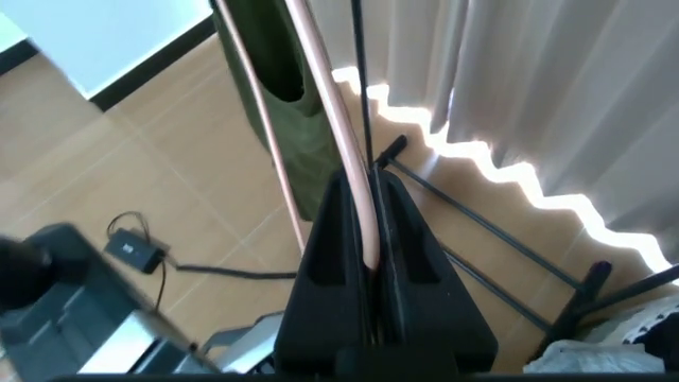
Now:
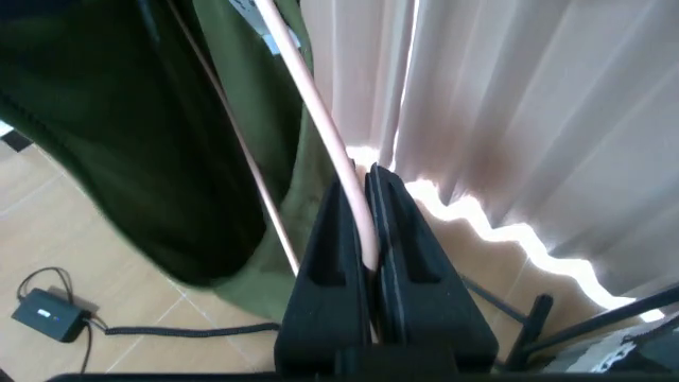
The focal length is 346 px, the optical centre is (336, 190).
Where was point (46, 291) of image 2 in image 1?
[128, 231]
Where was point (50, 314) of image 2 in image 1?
[132, 250]
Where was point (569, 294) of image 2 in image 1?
[630, 264]
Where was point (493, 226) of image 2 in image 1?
[546, 194]
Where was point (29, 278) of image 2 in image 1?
[115, 220]
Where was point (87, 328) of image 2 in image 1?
[162, 264]
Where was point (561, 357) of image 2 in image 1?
[614, 318]
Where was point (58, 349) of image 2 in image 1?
[140, 278]
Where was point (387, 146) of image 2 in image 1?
[442, 104]
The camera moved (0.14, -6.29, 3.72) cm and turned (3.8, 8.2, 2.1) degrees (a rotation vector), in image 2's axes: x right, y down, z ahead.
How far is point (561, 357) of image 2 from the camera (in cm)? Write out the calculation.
In image 1: (614, 318)
Lens distortion: small
Corrected for the turn = (614, 318) rotated by (-3.8, -8.2, -2.1) degrees = (550, 322)
Disparity in y = 322 - 357 = -35 px
Pixels from centre = 322 - 190 = 132 px
Depth = (focal length × move down - pixels from centre × move ahead) / disparity = (346 × (-6.29) - 132 × 3.72) / (-35) = (-2176.34 - 491.04) / (-35) = -2667.38 / (-35) = 76.2 cm
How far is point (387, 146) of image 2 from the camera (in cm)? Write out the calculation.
In image 1: (442, 104)
Lens distortion: small
Corrected for the turn = (442, 104) rotated by (-3.8, -8.2, -2.1) degrees = (386, 128)
Disparity in y = 128 - 146 = -18 px
Pixels from centre = 128 - 190 = -62 px
Depth = (focal length × move down - pixels from centre × move ahead) / disparity = (346 × (-6.29) - (-62) × 3.72) / (-18) = (-2176.34 - (-230.64)) / (-18) = -1945.7 / (-18) = 108.1 cm
